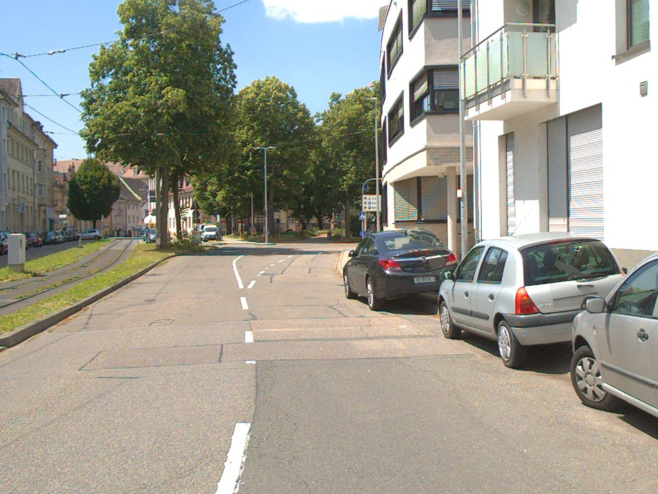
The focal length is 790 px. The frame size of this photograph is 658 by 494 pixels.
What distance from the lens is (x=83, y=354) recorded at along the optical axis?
10.9 meters

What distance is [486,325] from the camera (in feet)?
31.5

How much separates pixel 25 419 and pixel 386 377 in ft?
11.8

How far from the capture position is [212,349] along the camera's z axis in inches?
435

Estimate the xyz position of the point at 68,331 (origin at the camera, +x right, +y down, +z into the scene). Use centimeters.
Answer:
(-446, 137, 1401)

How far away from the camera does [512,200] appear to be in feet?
60.1

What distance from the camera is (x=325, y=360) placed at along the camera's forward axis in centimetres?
989

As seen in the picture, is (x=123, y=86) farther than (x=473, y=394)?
Yes

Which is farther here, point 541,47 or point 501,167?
point 501,167

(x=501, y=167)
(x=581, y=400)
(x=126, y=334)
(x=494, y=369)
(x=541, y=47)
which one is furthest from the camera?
(x=501, y=167)

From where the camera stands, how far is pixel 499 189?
18.6 meters

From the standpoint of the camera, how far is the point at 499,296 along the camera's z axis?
9.12 metres

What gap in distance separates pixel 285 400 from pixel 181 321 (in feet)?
24.3

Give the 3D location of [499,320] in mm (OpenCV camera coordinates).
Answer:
(2051, 840, 9431)

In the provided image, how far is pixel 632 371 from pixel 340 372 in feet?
12.2

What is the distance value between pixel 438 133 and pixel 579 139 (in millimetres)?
11175

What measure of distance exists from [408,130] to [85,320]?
1677cm

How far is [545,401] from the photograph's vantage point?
7392mm

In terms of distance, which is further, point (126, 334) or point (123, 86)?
point (123, 86)

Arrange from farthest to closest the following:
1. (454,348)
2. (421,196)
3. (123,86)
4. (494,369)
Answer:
(123,86), (421,196), (454,348), (494,369)

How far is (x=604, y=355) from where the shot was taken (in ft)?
21.9

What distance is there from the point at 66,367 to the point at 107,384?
157 cm

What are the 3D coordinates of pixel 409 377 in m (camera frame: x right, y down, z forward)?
(0.87, 1.35, 8.62)
